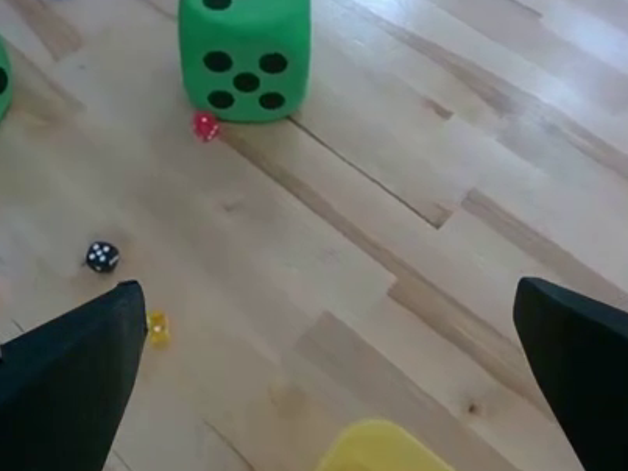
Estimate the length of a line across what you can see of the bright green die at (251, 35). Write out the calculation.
Actual size ≈ 7.6 cm
Endpoints: (179, 35), (309, 35)
Size in the image = 309 − 179 = 130 px
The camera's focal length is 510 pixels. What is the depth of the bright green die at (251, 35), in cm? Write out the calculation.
Depth = focal length × actual size / size in the image = 510 × 7.6 / 130 = 29.8 cm
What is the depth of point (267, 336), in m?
0.285
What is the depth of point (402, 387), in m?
0.276
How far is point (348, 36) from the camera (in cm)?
39.9
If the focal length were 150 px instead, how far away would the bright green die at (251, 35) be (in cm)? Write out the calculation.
Depth = focal length × actual size / size in the image = 150 × 7.6 / 130 = 8.8 cm
